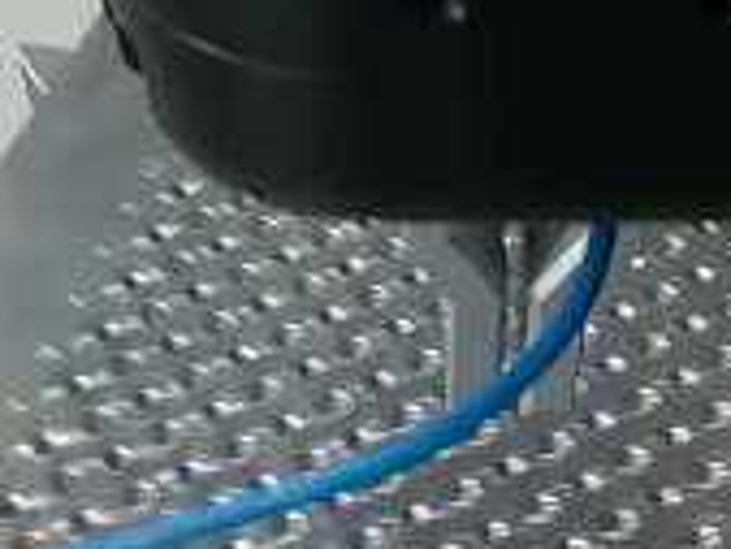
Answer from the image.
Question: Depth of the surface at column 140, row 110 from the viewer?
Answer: 44.1 centimetres

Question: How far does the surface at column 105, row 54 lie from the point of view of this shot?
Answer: 46.2 centimetres

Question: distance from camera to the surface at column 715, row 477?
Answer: 33.4 centimetres

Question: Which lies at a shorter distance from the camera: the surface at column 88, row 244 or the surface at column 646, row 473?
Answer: The surface at column 646, row 473

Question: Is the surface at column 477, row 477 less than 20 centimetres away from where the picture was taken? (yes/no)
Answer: No

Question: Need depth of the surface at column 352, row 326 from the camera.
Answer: 37.2 centimetres

